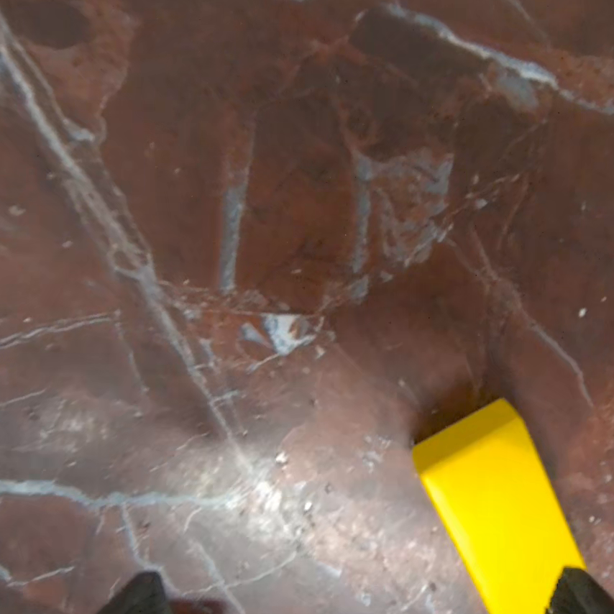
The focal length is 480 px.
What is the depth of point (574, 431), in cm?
13.7
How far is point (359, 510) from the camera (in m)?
0.136
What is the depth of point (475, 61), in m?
0.111
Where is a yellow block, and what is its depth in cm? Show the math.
Location: (479, 466)
Opposite edges: (457, 548), (555, 499)
Apparent span = sqrt((555 - 457)^2 + (548 - 499)^2) = 110 px
Physical span: about 2.8 cm
Depth = focal length * physical span / apparent span = 480 * 2.8 / 110 = 12.2 cm
